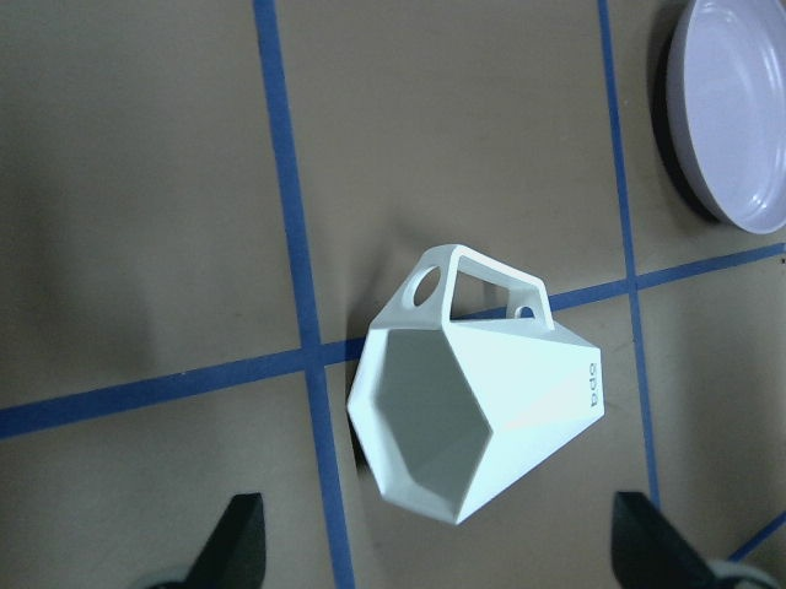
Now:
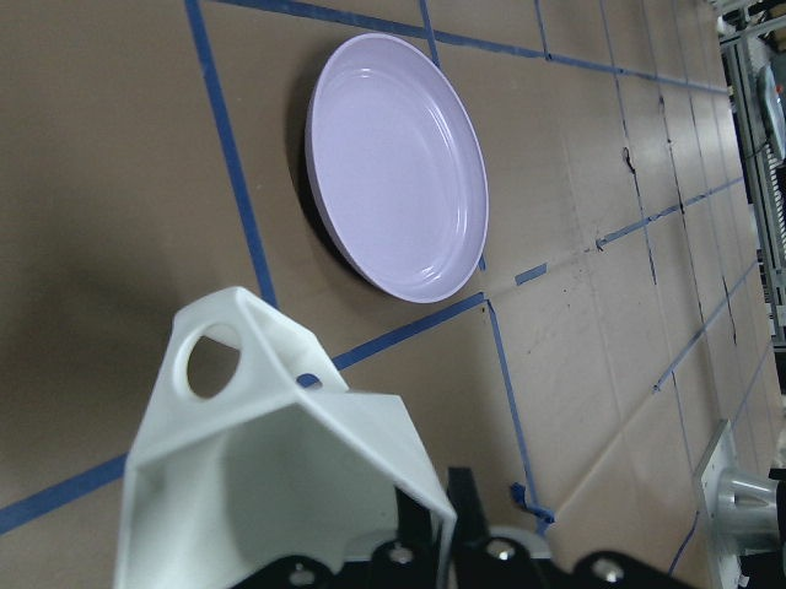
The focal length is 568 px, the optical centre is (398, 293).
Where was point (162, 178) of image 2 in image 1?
[564, 83]
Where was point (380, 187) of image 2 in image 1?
[714, 118]
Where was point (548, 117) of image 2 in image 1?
out of view
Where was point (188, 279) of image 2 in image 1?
[573, 172]
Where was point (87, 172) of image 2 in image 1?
[520, 69]
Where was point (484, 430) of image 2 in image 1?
[772, 378]
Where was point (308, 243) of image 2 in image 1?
[655, 160]
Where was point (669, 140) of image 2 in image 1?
out of view
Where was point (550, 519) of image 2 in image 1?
out of view
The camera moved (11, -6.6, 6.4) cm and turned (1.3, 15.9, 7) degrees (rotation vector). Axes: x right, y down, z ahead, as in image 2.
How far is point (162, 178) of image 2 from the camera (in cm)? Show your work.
In image 1: (564, 83)
Lens distortion: small
With the camera's turn undone = (564, 83) rotated by (-1.3, -15.9, -7) degrees = (377, 96)
Parallax in x = 377 − 162 = 215 px
Pixels from centre = 377 − 398 = -21 px
Depth = (focal length × move right − pixels from centre × move ahead) / parallax = (568 × 11 − (-21) × 6.4) / 215 = (6248 − (-134.4)) / 215 = 6382.4 / 215 = 29.7 cm
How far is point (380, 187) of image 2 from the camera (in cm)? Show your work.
In image 1: (714, 118)
Lens distortion: small
With the camera's turn undone = (714, 118) rotated by (-1.3, -15.9, -7) degrees = (511, 124)
Parallax in x = 511 − 380 = 131 px
Pixels from centre = 511 − 398 = 113 px
Depth = (focal length × move right − pixels from centre × move ahead) / parallax = (568 × 11 − 113 × 6.4) / 131 = (6248 − 723.2) / 131 = 5524.8 / 131 = 42.2 cm
